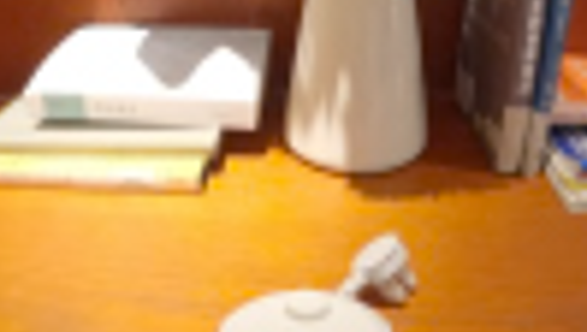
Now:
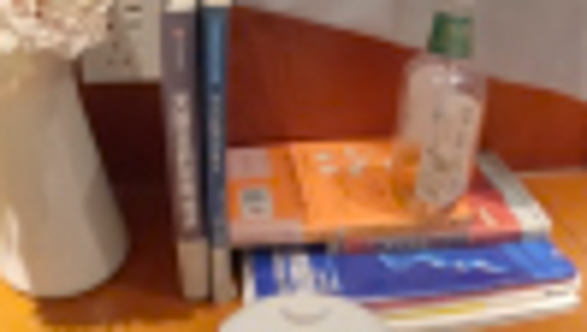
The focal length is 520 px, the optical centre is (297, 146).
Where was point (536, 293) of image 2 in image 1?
out of view
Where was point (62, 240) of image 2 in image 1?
[388, 108]
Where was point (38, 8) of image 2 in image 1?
out of view
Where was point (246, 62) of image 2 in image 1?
out of view
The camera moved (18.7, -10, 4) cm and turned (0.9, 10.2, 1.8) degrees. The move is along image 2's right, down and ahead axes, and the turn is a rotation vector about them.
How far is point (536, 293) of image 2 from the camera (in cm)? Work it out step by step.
Match in image 1: out of view, so can't triangulate
Estimated depth ≈ 40.2 cm
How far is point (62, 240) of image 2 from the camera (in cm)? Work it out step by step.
Match in image 1: (388, 108)
Lens distortion: too large to triangulate
Estimated depth ≈ 38.3 cm
